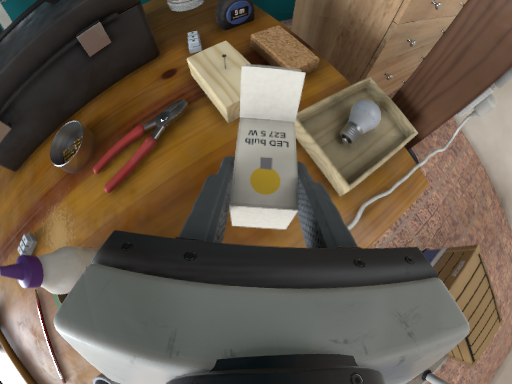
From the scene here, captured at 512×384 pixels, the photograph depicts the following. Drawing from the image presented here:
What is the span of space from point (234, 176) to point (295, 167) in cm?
4.8

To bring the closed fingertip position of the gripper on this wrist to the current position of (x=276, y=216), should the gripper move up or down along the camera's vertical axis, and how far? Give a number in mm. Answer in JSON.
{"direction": "down", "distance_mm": 38}

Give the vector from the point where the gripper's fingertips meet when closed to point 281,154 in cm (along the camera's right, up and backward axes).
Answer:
(1.4, 1.1, 2.5)

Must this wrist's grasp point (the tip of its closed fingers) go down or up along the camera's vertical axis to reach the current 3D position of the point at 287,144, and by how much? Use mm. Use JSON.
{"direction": "up", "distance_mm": 21}

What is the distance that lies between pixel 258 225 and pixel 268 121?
0.304 ft

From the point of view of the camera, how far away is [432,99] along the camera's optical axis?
0.28m

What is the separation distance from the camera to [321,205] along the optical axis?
131 mm

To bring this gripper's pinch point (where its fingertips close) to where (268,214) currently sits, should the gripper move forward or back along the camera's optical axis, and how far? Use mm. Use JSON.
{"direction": "back", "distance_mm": 34}

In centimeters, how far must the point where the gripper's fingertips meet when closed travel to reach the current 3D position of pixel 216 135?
13.0

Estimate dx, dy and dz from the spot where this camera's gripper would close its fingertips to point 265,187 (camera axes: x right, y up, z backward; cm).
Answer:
(0.0, -1.6, 3.9)

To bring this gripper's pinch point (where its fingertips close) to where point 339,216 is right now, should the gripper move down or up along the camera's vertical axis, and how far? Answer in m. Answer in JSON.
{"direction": "down", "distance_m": 0.033}

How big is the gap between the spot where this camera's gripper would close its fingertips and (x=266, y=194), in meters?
0.05

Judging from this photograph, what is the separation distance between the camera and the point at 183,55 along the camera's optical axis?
34.6 centimetres

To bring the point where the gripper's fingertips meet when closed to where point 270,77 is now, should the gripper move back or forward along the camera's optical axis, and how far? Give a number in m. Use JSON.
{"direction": "back", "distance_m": 0.042}

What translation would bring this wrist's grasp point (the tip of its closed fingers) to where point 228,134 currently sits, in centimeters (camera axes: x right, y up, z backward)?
(-4.4, 6.0, -9.9)

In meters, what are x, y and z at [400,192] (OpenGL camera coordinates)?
(0.212, -0.001, -0.291)

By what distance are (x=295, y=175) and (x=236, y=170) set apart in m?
0.04

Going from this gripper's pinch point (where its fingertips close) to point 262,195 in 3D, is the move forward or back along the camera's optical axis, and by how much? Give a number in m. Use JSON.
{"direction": "back", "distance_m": 0.042}

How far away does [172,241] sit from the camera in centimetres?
7.7

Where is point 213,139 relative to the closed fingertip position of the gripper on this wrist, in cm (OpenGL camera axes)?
(-6.5, 5.3, -9.6)
